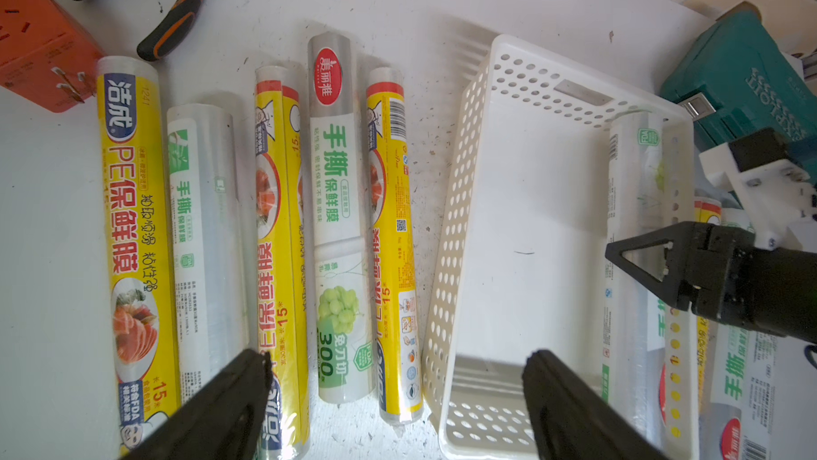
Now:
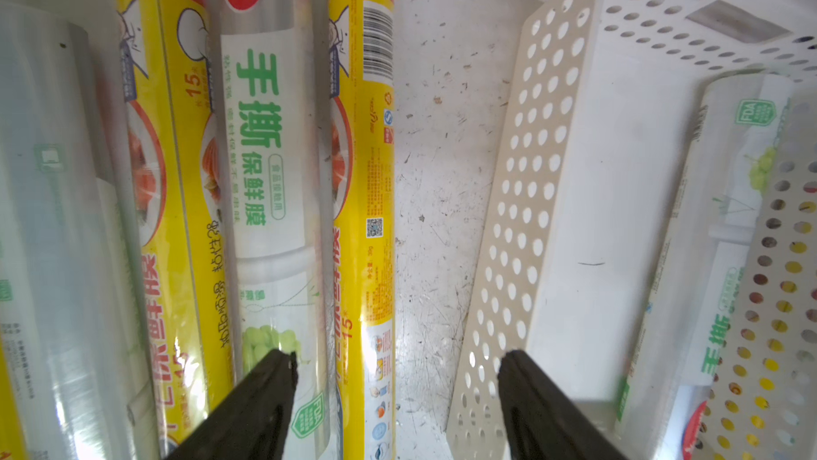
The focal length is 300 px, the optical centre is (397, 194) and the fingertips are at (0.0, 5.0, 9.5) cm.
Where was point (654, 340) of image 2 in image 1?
[615, 314]
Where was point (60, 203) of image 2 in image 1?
[222, 210]
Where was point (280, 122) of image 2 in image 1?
[347, 161]
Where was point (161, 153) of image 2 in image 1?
[279, 181]
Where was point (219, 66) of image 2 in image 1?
[308, 134]
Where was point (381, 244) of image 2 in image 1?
[405, 236]
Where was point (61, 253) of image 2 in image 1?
[220, 240]
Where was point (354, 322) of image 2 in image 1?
[391, 290]
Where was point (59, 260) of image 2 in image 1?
[218, 244]
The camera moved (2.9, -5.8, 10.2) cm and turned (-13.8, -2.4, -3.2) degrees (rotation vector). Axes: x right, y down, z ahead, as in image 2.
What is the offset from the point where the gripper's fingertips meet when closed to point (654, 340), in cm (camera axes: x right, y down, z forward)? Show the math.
Same point in image 1: (615, 314)
Lens distortion: small
Without the rotation = (615, 314) rotated by (13.8, 2.4, 3.2) degrees = (614, 250)
Parallax in y = 250 - 340 = -90 px
Pixels from centre = 250 - 194 = 56 px
Depth = (focal length * move down - pixels from centre * move ahead) / parallax = (300 * (-5.8) - 56 * 10.2) / (-90) = (-1740 - 571.2) / (-90) = -2311.2 / (-90) = 25.7 cm
Right of the camera ≈ 22.1 cm
Down from the camera ≈ 11.7 cm
Offset = (right, down, depth) - fingertips = (22.1, 11.7, 25.7) - (0.0, 5.0, 9.5) = (22.1, 6.7, 16.2) cm
Between the fingers? no
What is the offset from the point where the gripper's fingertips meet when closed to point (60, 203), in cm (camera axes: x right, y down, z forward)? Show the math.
Same point in image 1: (222, 210)
Lens distortion: small
Without the rotation = (222, 210) rotated by (13.8, 2.4, 3.2) degrees = (237, 128)
Parallax in x = 237 - 60 = 177 px
Pixels from centre = 237 - 397 = -160 px
Depth = (focal length * move right - pixels from centre * move ahead) / parallax = (300 * 2.9 - (-160) * 10.2) / 177 = (870 - (-1632)) / 177 = 2502 / 177 = 14.1 cm
Right of the camera = (x - centre x) * depth / focal length = (60 - 397) * 14.1 / 300 = -15.8 cm
Down from the camera = (y - centre y) * depth / focal length = (203 - 194) * 14.1 / 300 = 0.4 cm
Offset = (right, down, depth) - fingertips = (-15.8, 0.4, 14.1) - (0.0, 5.0, 9.5) = (-15.8, -4.6, 4.6) cm
Between the fingers? no
